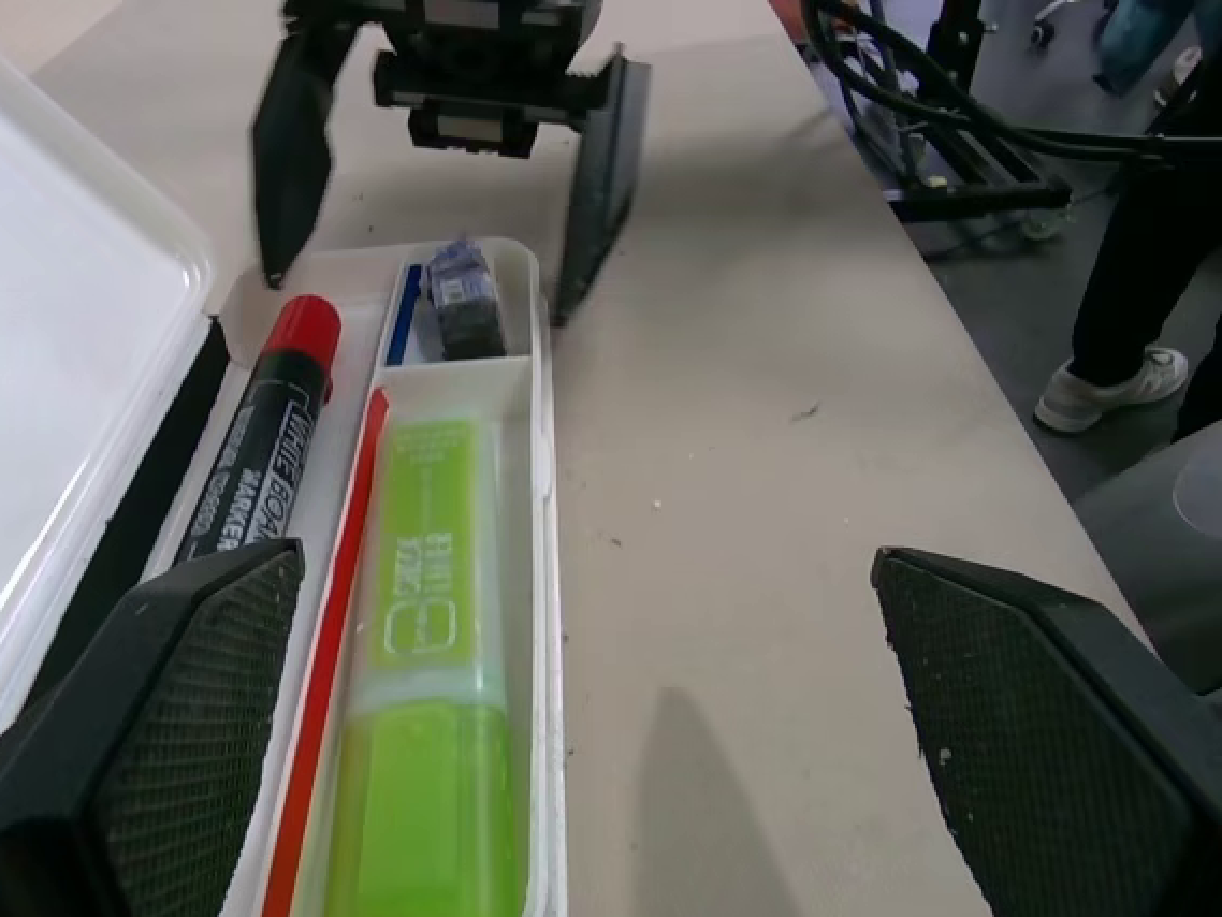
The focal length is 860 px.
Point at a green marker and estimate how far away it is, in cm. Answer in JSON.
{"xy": [422, 892], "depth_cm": 11.7}
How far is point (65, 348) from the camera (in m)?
0.201
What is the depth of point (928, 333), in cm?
22.7
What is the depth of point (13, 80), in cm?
21.4
